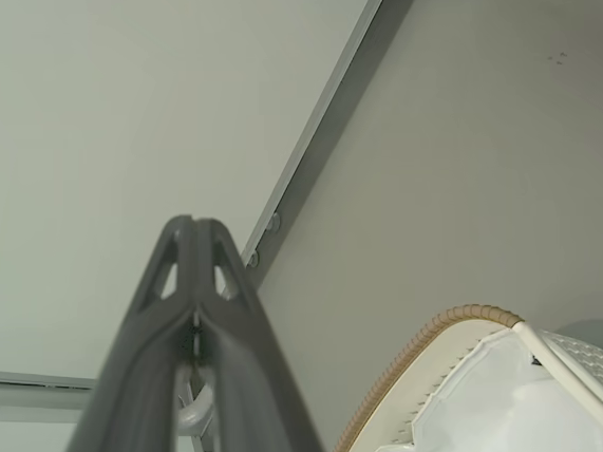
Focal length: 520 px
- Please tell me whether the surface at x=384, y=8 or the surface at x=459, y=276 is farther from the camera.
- the surface at x=384, y=8
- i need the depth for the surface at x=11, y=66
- about 58.8 centimetres
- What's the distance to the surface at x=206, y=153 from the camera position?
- about 76.7 centimetres
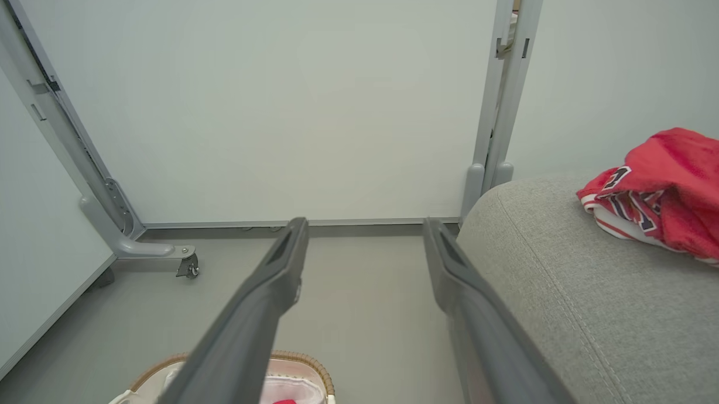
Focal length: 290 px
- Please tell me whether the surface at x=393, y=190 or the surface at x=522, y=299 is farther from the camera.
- the surface at x=393, y=190
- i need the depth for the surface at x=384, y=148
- about 68.0 centimetres
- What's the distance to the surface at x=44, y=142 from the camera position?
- about 55.9 centimetres
